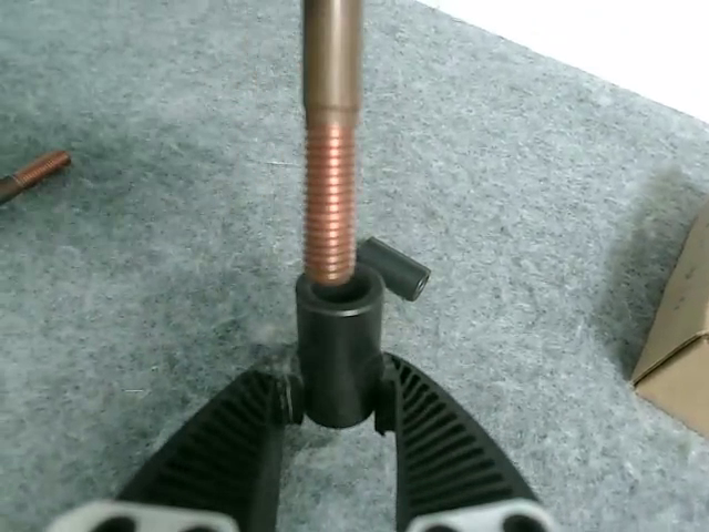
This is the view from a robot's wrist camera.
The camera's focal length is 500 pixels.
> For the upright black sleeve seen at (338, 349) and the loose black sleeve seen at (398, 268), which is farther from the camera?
the loose black sleeve
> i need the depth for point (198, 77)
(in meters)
0.324 m
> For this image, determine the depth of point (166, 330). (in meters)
0.213 m
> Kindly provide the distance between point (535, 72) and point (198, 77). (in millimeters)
250 mm
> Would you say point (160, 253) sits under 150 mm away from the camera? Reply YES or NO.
NO
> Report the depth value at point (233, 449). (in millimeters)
90 mm
